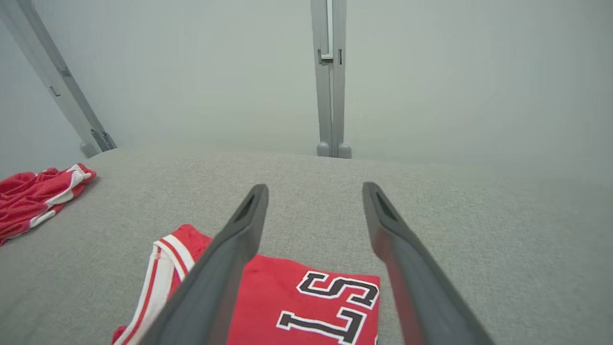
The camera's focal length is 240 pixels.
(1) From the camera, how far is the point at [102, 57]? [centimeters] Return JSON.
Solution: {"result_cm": 78.3}
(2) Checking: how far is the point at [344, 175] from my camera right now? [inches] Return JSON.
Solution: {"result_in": 15.1}
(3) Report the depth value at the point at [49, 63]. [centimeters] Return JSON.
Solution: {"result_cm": 78.8}
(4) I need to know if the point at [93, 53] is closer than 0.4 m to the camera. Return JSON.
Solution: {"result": false}
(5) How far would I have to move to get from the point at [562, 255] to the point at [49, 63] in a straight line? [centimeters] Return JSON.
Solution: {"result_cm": 139.7}
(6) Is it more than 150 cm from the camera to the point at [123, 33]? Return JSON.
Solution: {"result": false}
